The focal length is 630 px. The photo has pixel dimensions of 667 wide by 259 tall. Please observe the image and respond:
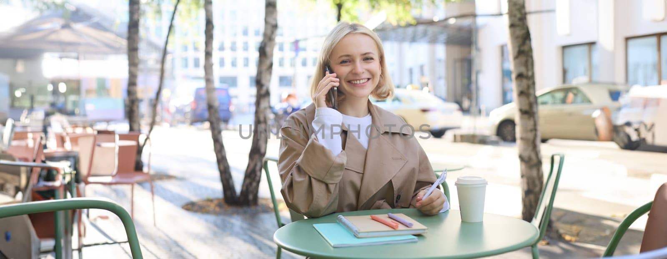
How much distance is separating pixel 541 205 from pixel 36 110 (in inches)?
520

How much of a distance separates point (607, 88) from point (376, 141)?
9215mm

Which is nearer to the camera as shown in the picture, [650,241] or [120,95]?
[650,241]

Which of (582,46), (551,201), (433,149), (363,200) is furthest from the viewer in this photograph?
(433,149)

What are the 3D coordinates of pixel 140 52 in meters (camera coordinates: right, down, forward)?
(-5.83, -2.34, 18.91)

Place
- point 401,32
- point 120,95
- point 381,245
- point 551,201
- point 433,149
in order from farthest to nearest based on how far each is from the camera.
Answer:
point 401,32 > point 120,95 > point 433,149 > point 551,201 > point 381,245

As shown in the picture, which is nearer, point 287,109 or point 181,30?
point 181,30

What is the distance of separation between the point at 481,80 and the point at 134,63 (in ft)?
43.5

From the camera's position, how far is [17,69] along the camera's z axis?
1383 cm

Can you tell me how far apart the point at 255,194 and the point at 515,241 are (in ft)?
17.9

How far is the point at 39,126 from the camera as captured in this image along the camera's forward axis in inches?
416

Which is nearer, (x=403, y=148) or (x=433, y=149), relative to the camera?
(x=403, y=148)

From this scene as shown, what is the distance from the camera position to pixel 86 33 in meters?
11.3

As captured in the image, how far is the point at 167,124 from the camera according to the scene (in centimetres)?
3102

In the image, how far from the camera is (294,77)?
26.4 meters

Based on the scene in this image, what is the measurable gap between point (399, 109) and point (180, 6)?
6.51 m

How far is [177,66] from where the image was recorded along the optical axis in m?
77.2

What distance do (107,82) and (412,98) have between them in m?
8.37

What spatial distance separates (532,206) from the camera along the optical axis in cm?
532

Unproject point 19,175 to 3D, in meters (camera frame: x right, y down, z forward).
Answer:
(-1.89, 0.28, 3.77)

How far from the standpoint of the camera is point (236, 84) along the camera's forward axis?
73625mm

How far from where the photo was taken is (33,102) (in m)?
14.5

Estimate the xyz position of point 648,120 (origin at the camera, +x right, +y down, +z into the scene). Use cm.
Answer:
(476, -14, 944)
